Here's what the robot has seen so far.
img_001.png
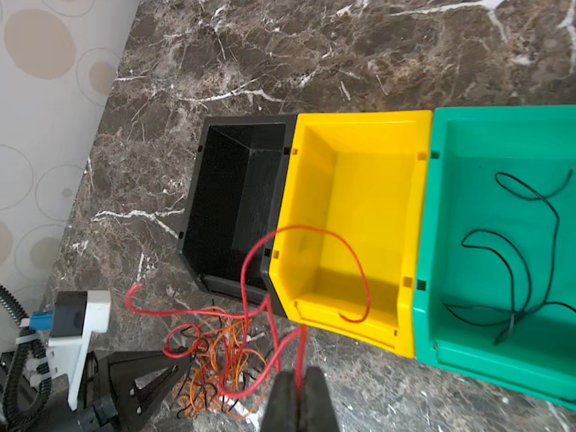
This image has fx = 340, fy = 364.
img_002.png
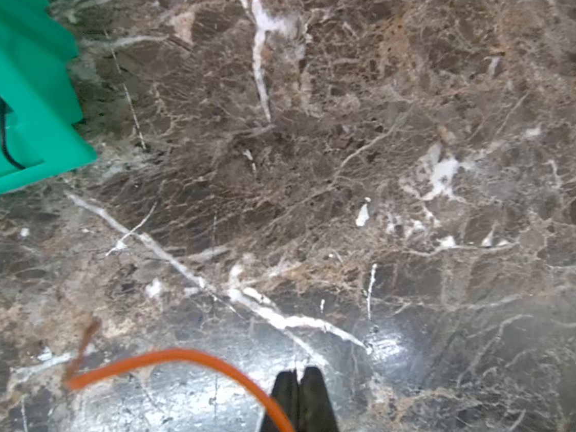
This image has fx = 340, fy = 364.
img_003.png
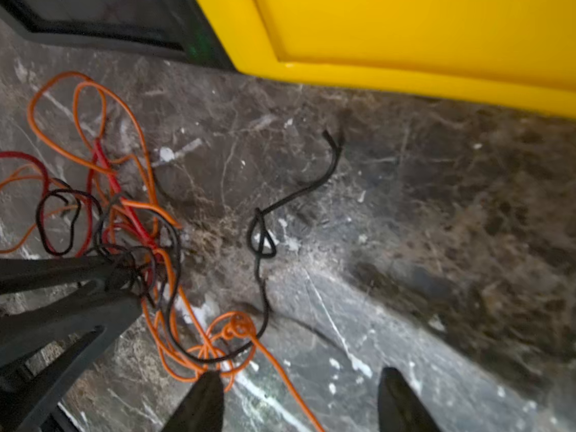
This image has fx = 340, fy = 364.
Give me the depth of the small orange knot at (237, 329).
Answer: 157 mm.
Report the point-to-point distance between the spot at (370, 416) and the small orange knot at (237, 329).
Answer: 63 mm.
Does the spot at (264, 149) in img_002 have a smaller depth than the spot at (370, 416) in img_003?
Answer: No.
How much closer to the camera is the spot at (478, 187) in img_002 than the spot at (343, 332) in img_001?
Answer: 128 mm.
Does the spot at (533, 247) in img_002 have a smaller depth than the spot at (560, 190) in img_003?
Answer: No.
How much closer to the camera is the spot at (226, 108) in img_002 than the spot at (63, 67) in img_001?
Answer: 450 mm.
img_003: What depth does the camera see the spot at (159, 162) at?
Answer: 166 mm.
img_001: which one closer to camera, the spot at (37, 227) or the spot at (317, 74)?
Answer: The spot at (317, 74).
